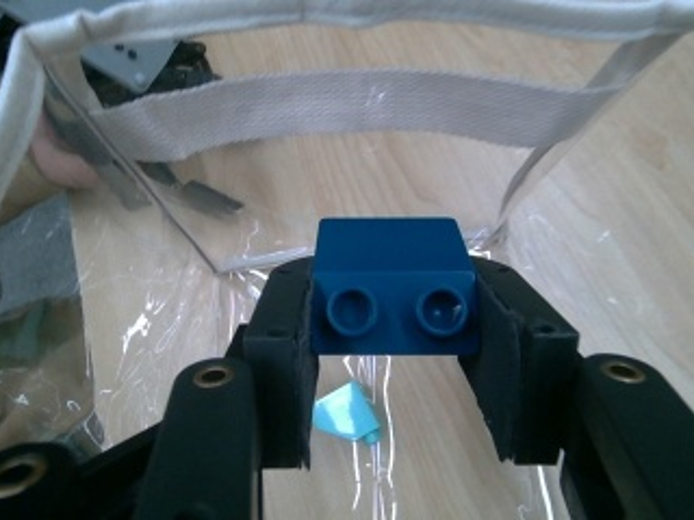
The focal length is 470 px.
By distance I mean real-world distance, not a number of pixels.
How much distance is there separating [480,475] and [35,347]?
0.969 feet

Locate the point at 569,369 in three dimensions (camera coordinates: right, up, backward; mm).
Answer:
(34, -17, -72)

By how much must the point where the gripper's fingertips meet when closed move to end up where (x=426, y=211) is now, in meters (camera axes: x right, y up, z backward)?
(0.046, 0.041, -0.218)

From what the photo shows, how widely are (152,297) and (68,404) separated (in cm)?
8.3

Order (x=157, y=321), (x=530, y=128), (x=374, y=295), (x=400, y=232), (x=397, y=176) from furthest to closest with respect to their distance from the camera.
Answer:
(x=397, y=176) → (x=157, y=321) → (x=530, y=128) → (x=400, y=232) → (x=374, y=295)

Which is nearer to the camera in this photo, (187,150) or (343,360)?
(187,150)

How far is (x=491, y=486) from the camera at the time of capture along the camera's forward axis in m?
0.268

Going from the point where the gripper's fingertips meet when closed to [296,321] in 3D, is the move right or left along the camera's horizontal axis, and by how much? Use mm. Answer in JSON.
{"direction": "left", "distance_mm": 17}

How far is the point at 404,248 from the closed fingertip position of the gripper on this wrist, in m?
0.015

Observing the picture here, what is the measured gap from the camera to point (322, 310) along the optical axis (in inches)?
3.61

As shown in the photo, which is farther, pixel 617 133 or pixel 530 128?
pixel 617 133

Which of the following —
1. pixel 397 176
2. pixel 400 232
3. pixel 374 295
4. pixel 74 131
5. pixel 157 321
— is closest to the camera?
pixel 374 295

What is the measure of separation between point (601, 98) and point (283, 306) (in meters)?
0.142

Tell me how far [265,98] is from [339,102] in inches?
1.14

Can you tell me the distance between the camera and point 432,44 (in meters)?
0.382

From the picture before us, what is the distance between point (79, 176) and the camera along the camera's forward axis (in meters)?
0.310

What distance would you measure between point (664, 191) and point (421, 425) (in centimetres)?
23.3

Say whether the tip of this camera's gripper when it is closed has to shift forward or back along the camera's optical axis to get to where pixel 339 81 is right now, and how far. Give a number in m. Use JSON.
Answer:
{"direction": "forward", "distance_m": 0.070}

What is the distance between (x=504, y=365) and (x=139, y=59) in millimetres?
269

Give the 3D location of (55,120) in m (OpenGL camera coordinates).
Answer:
(-0.160, 0.077, -0.257)

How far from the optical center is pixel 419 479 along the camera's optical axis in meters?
0.271

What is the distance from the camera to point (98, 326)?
31.5 cm

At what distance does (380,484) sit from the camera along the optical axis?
271 mm

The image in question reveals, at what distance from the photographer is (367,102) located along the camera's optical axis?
187 mm

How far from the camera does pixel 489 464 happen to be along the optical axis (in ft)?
0.891

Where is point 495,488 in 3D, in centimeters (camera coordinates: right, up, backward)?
(8.5, -13.1, -26.7)
